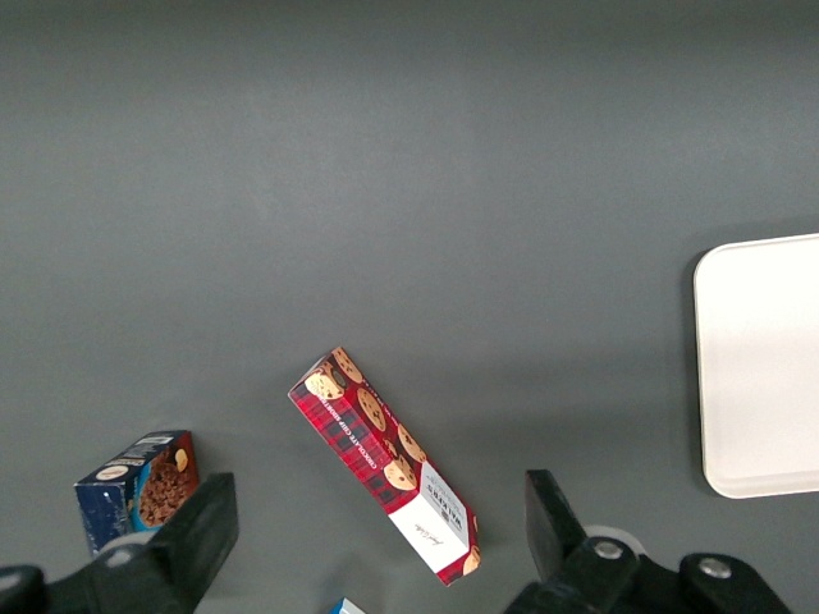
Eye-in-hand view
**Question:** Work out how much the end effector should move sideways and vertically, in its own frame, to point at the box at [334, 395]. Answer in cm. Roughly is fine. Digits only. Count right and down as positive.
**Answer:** (-6, 6)

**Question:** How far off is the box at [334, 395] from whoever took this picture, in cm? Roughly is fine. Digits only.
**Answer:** 44

